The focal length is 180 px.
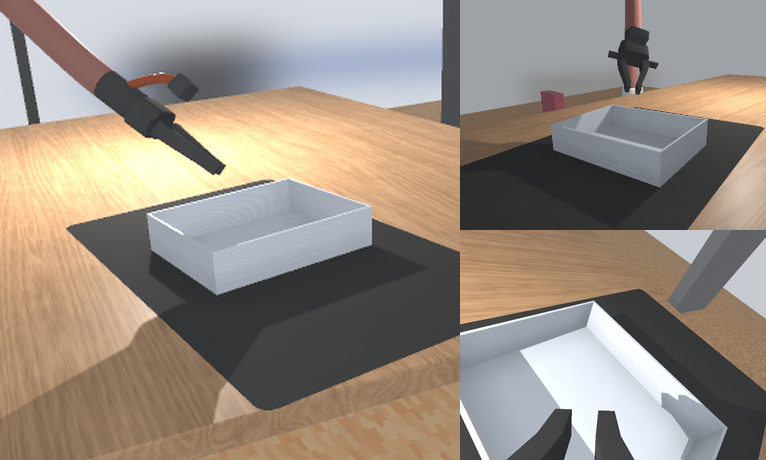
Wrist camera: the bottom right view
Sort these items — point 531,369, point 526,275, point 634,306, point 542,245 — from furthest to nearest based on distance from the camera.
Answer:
point 542,245 > point 634,306 > point 526,275 > point 531,369

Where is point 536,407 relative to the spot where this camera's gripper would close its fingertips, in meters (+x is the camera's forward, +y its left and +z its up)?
(0.093, 0.067, -0.024)

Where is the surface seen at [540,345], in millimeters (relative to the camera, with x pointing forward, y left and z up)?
(246, 102, 0)

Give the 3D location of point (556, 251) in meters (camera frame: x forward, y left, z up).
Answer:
(0.464, 0.149, 0.246)

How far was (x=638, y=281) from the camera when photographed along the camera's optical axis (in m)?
0.51

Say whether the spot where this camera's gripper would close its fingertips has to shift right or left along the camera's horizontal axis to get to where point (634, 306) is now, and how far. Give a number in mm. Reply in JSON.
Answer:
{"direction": "right", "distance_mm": 66}

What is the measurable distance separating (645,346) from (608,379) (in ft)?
0.37

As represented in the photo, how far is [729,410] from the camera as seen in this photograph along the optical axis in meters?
0.29

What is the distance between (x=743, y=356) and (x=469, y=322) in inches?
106.09

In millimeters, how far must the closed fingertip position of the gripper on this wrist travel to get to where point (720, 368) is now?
353

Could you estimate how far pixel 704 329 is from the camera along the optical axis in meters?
2.33

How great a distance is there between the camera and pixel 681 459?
20.6 cm

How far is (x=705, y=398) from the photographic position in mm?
290

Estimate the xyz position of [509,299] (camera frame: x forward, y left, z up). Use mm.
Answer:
(289, 170, 74)

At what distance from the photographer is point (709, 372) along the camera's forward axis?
33.9 centimetres

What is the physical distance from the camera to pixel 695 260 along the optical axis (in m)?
1.89

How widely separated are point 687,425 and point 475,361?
265mm

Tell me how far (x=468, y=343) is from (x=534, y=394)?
83 mm

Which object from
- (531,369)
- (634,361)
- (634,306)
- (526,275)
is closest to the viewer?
(531,369)

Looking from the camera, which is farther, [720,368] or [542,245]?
[542,245]

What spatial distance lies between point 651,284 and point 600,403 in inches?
109.89

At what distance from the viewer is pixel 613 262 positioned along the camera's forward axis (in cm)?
54.4

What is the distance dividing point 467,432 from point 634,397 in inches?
7.10

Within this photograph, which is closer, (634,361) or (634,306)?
(634,361)

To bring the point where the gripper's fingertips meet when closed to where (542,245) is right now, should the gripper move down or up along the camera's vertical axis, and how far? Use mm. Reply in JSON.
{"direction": "up", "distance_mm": 301}

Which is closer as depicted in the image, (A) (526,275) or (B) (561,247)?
(A) (526,275)

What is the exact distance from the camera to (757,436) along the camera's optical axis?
273mm
